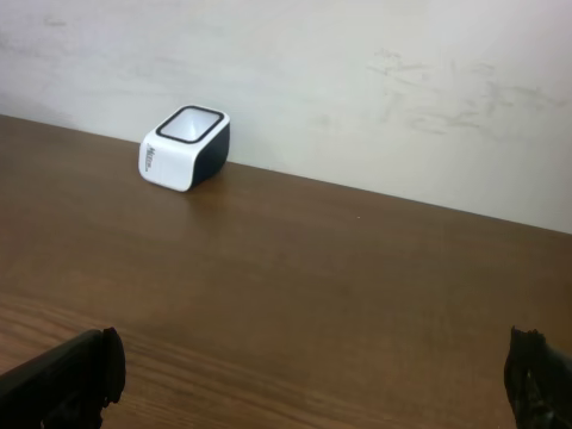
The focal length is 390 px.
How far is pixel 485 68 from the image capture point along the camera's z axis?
20.00 inches

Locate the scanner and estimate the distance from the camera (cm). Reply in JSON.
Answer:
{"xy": [185, 148], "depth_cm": 52.8}

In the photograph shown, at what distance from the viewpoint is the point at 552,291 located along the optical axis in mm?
440

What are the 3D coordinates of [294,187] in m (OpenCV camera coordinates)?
(0.015, -0.042, 0.606)

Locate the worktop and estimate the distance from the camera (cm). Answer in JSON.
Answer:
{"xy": [343, 274], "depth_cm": 42.2}

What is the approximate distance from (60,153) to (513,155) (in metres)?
0.689

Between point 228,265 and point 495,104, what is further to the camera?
point 495,104

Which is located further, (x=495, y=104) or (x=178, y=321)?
(x=495, y=104)

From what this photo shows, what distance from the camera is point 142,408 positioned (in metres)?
0.264

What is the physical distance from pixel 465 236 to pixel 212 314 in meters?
0.372

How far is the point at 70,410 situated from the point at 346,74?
0.550m

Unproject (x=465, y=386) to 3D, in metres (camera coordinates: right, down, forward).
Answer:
(0.146, 0.140, 0.306)

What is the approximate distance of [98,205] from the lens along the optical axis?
1.613 feet

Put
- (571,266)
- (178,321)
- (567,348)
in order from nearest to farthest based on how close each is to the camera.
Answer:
(178,321) → (567,348) → (571,266)

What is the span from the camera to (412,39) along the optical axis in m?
0.515

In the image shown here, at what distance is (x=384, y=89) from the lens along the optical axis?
1.817 feet

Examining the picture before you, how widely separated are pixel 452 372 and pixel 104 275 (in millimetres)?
328

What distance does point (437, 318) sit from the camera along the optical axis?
1.232 feet

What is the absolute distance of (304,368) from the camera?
306mm
